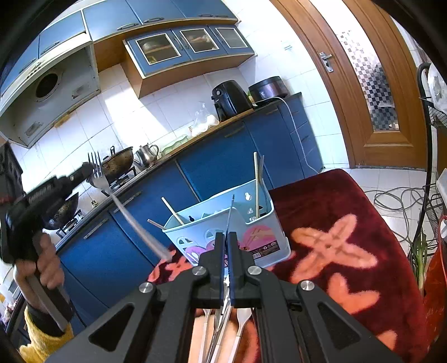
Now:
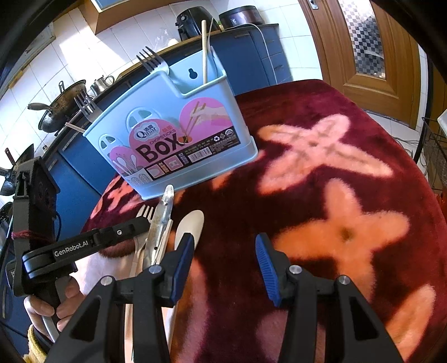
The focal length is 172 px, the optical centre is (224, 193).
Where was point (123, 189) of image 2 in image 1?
[181, 265]
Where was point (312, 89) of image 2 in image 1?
[333, 185]
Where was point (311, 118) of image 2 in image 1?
[330, 220]
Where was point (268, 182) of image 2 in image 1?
[296, 276]
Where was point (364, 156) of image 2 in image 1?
[361, 252]
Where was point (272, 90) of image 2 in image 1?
[303, 186]
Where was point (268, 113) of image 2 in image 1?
[299, 214]
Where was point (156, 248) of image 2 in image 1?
[222, 315]
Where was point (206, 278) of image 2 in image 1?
[257, 331]
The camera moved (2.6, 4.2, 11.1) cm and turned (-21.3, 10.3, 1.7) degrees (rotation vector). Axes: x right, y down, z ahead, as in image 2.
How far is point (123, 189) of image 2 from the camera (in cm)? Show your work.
Same point in image 1: (181, 265)
Lens distortion: too large to triangulate
Depth ≈ 30.8 cm
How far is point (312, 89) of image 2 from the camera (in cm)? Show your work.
Same point in image 1: (333, 185)
Lens distortion: too large to triangulate
Depth ≈ 26.9 cm
